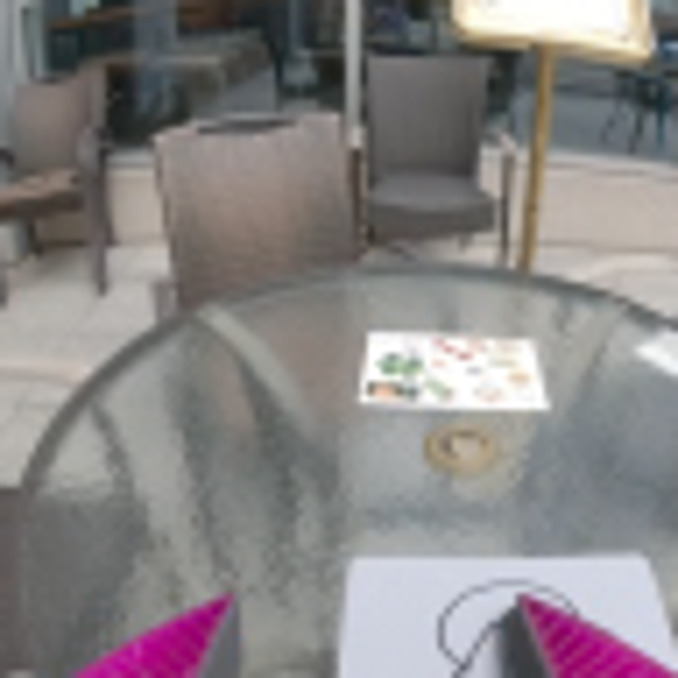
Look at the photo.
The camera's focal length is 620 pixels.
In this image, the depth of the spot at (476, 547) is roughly 51.0 cm.
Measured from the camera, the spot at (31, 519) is 53.9 cm away.
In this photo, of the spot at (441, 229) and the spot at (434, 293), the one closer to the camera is the spot at (434, 293).
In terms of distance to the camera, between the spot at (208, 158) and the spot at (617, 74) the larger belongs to the spot at (617, 74).
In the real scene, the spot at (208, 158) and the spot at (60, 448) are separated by 100.7 cm, point to point.
